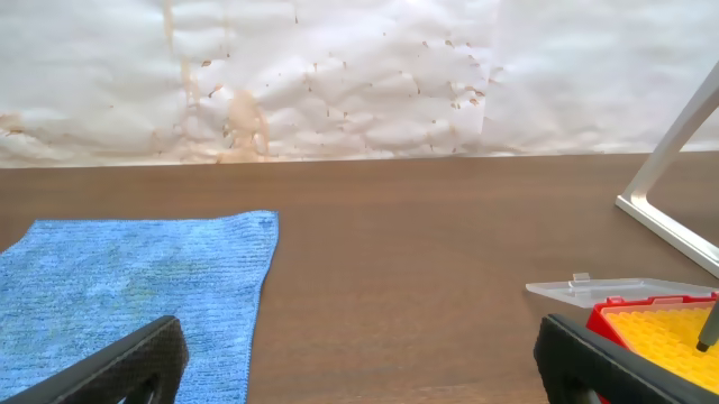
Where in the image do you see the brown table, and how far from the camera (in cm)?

x=392, y=247, 41.0 cm

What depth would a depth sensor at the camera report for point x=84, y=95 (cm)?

~55.1 cm

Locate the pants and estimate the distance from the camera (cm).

I can't find the pants in this picture.

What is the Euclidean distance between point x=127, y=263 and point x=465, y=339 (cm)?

~34.2 cm

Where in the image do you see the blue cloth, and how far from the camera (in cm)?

x=124, y=297, 33.5 cm

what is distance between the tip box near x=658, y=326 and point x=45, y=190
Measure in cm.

~72.1 cm

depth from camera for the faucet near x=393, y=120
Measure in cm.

I can't tell, because I don't see any faucet.

